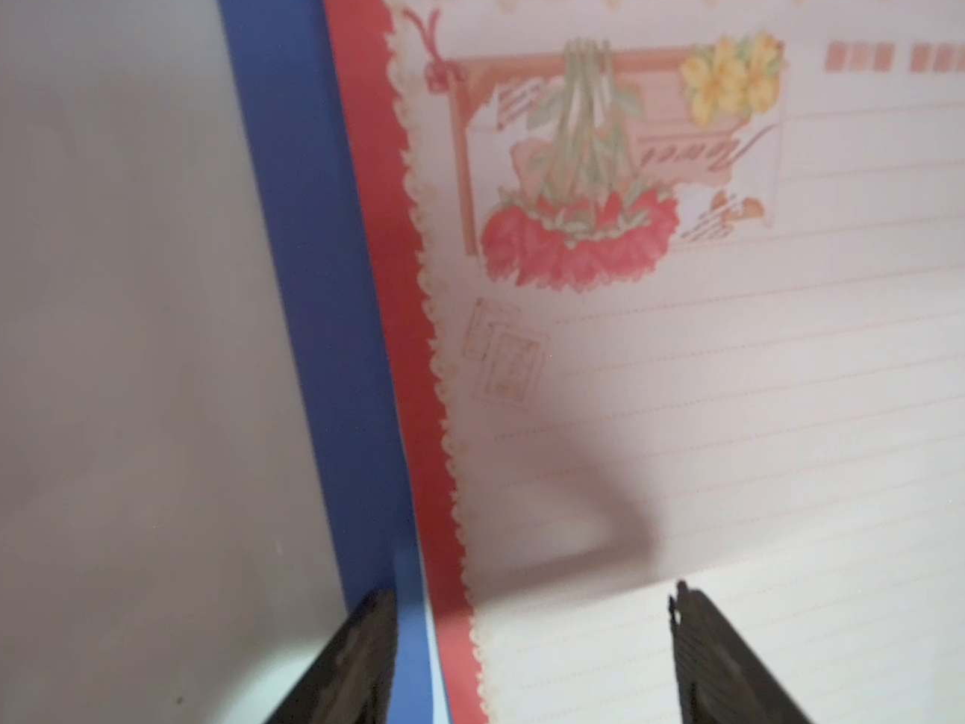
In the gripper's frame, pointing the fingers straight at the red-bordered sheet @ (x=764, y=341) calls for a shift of 4.4 centimeters to the right and 4.4 centimeters up.
